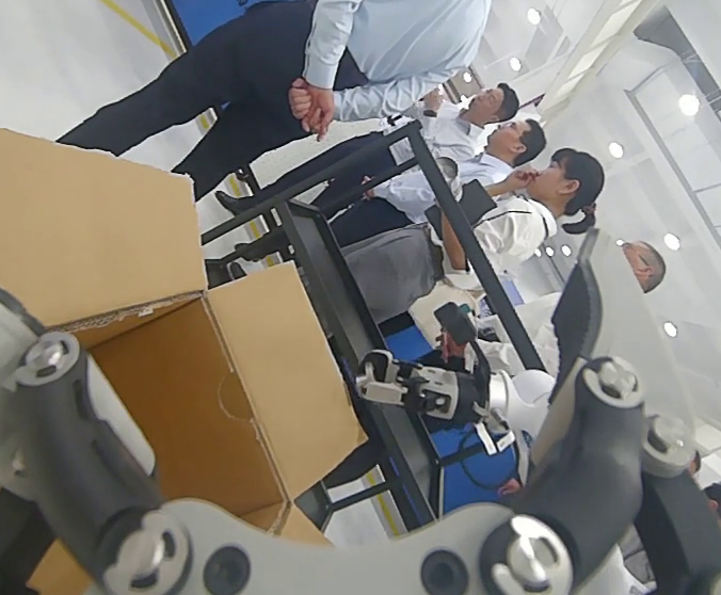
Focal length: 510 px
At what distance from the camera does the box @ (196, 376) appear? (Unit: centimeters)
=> 52.3 centimeters
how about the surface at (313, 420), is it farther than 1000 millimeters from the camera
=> no
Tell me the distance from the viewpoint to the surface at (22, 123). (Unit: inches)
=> 59.4 inches
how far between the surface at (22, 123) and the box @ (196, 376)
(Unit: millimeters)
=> 1490 millimeters
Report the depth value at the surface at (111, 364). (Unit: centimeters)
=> 53.3 centimeters
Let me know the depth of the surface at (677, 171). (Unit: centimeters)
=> 610.8 centimeters
